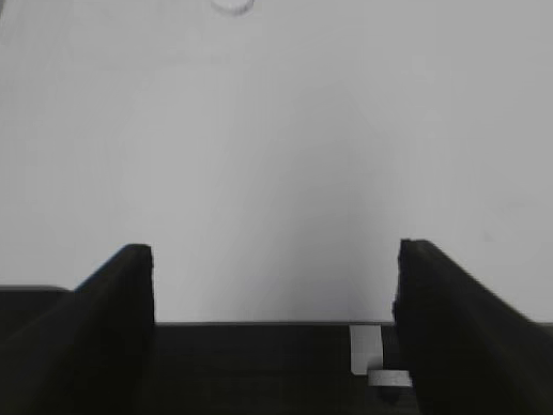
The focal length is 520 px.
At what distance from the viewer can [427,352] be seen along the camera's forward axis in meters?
0.10

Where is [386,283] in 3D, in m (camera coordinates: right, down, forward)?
(0.075, 0.052, 0.361)

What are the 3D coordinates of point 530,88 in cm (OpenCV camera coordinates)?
(20.4, -9.6, 41.8)

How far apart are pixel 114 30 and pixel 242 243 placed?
0.21m

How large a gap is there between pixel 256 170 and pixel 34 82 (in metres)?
0.19

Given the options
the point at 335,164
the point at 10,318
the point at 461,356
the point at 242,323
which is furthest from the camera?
the point at 10,318

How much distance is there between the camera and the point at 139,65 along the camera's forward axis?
418 millimetres

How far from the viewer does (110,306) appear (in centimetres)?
9.5

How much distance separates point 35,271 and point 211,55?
8.21 inches

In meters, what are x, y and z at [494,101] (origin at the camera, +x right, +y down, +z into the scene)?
(0.174, -0.085, 0.413)

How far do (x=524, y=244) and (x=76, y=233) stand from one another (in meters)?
0.31

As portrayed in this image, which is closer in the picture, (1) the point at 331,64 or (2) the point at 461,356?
(2) the point at 461,356

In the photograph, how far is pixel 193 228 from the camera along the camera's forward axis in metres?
0.37

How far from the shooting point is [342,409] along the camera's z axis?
1.09 meters

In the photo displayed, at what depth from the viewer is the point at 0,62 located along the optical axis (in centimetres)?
41.5

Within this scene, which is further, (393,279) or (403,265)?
(393,279)

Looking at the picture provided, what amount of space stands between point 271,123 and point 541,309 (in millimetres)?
229

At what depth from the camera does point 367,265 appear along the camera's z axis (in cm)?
36.5

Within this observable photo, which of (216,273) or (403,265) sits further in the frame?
(216,273)

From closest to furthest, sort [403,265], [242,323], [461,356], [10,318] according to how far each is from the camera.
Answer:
[461,356]
[403,265]
[242,323]
[10,318]

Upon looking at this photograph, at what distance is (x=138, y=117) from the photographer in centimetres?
40.1

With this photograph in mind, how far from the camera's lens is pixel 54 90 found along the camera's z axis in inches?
16.05

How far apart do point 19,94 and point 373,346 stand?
12.73 inches
